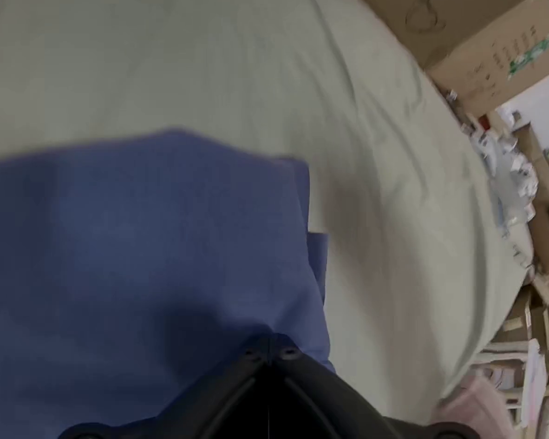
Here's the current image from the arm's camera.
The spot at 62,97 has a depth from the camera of 11.4 centimetres.
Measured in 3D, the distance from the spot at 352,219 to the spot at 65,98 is 21.4 centimetres.
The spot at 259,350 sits 9.1 centimetres from the camera.
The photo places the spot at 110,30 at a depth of 14.6 centimetres.
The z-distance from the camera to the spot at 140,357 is 9.8 centimetres.
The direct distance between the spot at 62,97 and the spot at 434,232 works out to 35.3 centimetres.
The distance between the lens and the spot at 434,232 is 26.3 centimetres.
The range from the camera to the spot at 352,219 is 19.6 centimetres.
